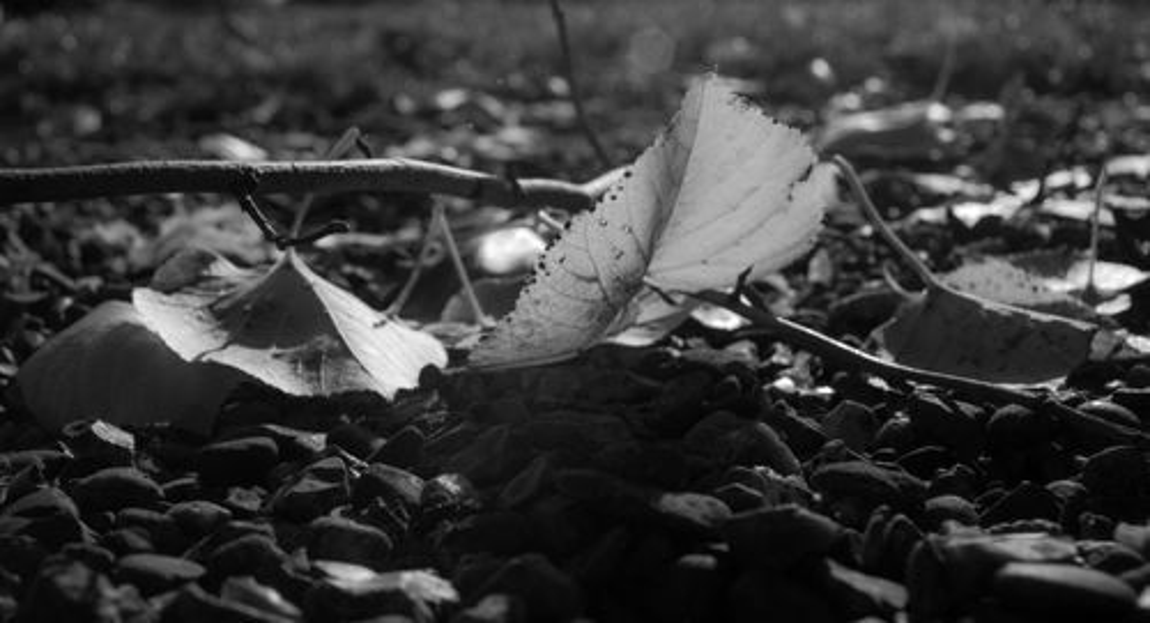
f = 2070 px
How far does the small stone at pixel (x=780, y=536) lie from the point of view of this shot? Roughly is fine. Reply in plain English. Seen from the camera, the small stone at pixel (x=780, y=536) lies at a depth of 0.31 metres.
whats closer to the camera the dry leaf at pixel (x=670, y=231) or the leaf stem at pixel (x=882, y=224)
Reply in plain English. Of the dry leaf at pixel (x=670, y=231) and the leaf stem at pixel (x=882, y=224), the one in front from the camera's view is the dry leaf.
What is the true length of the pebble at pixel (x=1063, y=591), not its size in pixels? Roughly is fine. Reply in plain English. At full length, the pebble at pixel (x=1063, y=591) measures close to 0.02 metres.
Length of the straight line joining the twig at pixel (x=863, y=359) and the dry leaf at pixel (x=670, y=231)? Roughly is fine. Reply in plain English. The twig at pixel (x=863, y=359) and the dry leaf at pixel (x=670, y=231) sit about 0.05 metres from each other.
